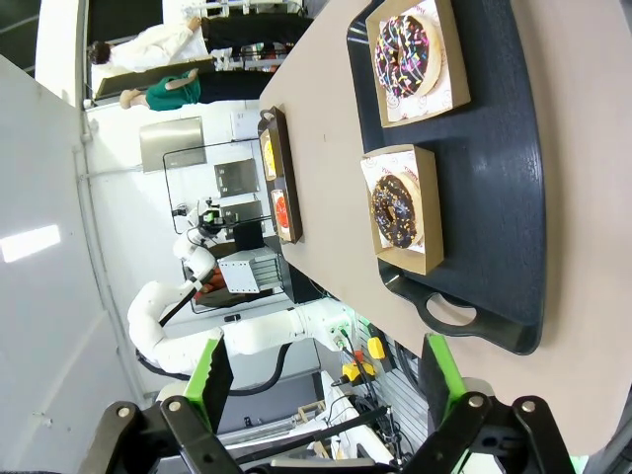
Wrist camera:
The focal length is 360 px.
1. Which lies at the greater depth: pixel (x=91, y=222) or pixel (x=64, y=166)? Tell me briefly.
Of pixel (x=91, y=222) and pixel (x=64, y=166), the camera is farther from pixel (x=91, y=222).
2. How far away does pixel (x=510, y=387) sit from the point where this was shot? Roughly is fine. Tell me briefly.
Pixel (x=510, y=387) has a depth from the camera of 33cm.
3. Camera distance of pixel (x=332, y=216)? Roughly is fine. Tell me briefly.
Looking through the camera, pixel (x=332, y=216) is about 74cm away.
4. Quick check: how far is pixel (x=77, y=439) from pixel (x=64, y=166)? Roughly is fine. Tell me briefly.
The distance separating pixel (x=77, y=439) and pixel (x=64, y=166) is roughly 262cm.
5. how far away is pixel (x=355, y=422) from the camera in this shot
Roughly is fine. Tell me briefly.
From the viewpoint of this photo, pixel (x=355, y=422) is 80cm away.
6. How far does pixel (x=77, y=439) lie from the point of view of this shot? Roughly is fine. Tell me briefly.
Pixel (x=77, y=439) appears at a camera distance of 206cm.
